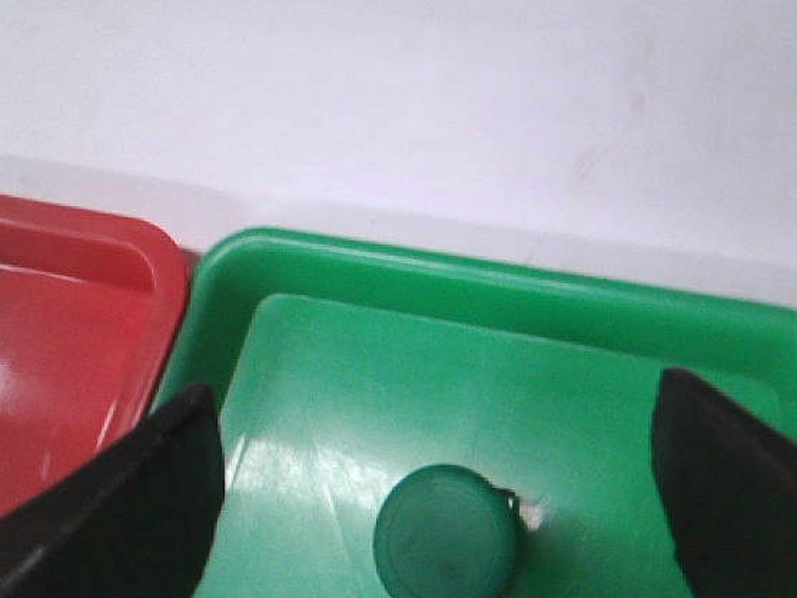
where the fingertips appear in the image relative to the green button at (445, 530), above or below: above
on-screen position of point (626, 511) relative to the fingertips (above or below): below
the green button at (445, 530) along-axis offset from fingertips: 5 cm
